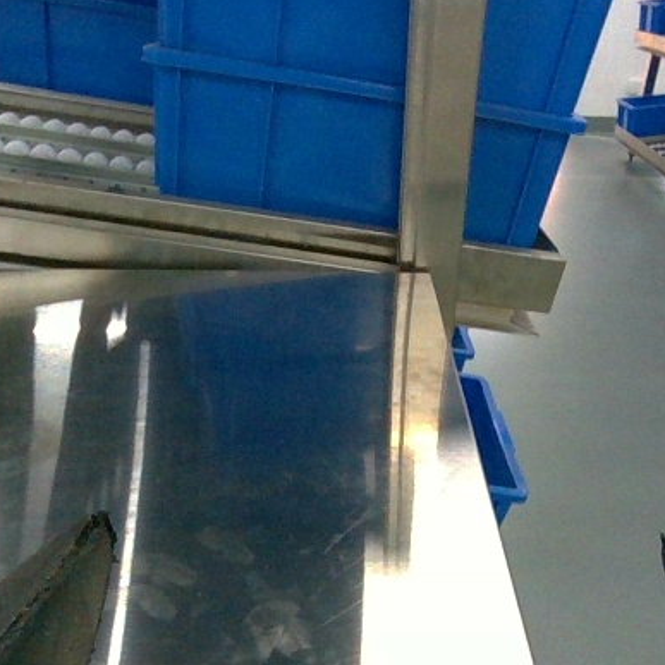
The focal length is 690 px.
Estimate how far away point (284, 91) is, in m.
0.742
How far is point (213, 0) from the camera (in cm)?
70.6
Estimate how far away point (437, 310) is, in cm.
66.2
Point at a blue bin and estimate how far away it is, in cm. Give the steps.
Pixel: (519, 146)
Opposite edges: (512, 245), (531, 112)
Apparent size = √((531 − 512)² + (245 − 112)²) = 134 px
Real size ≈ 14.8 cm
Depth = focal length × real size ÷ apparent size = 690 × 14.8 ÷ 134 = 76.2 cm
